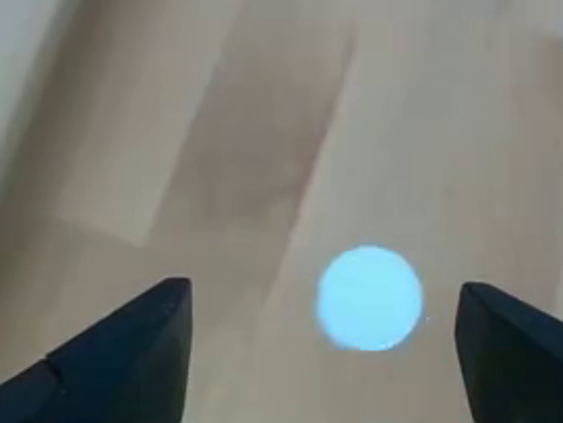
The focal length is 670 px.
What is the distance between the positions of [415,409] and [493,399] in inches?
5.51

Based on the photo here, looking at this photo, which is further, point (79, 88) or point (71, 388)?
point (79, 88)

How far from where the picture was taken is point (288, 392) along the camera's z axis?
8.93 inches

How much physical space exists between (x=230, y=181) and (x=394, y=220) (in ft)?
0.20

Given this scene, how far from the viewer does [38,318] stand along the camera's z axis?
232 millimetres

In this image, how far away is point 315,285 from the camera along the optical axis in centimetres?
23.3

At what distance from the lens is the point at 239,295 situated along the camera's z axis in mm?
233

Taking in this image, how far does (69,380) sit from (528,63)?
0.22m

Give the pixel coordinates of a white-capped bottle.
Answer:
[369, 297]

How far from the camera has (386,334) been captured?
0.561ft

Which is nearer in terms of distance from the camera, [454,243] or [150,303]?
[150,303]

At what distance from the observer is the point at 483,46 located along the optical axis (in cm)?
24.9

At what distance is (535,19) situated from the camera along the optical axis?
0.822ft

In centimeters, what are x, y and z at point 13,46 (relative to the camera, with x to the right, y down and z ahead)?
(-8.3, -5.1, 20.4)

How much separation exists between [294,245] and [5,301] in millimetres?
103

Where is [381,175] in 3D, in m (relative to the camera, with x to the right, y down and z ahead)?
(0.036, -0.013, 0.240)

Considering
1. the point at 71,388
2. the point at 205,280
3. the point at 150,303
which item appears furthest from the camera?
the point at 205,280

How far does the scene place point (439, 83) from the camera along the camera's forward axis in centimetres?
24.6
